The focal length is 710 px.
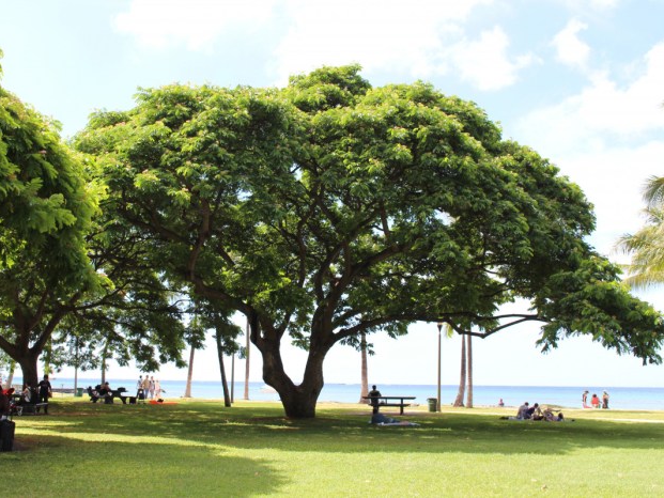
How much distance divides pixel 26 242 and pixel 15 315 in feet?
62.8

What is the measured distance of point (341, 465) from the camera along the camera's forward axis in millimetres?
11723

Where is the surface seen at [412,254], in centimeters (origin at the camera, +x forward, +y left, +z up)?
(2160, -243, -18)

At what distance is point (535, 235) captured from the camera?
18.9 meters

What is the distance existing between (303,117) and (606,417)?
20358 millimetres

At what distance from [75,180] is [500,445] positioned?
10.6 metres

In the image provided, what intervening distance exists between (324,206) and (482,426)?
8521 mm

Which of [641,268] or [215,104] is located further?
[641,268]

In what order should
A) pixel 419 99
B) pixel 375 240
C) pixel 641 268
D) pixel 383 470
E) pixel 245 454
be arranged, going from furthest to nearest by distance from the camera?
1. pixel 641 268
2. pixel 375 240
3. pixel 419 99
4. pixel 245 454
5. pixel 383 470

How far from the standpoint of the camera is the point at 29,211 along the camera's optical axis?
1020 centimetres

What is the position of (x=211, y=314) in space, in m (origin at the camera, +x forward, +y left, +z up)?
(29.44, 5.01, -2.73)

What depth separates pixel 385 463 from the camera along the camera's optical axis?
12.1m

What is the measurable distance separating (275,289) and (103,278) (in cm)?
513

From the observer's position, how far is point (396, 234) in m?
19.6

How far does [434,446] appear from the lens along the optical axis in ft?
50.1

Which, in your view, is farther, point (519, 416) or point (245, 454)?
point (519, 416)

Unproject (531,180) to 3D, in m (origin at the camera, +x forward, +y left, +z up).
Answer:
(21.39, -5.98, 2.07)

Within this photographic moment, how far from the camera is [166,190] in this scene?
1667 cm

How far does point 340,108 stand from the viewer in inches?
805

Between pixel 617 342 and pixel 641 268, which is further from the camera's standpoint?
pixel 641 268

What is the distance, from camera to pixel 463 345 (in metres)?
44.9

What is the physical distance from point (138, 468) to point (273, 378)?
1302 cm

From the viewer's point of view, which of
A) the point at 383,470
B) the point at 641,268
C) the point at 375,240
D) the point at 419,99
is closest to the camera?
the point at 383,470
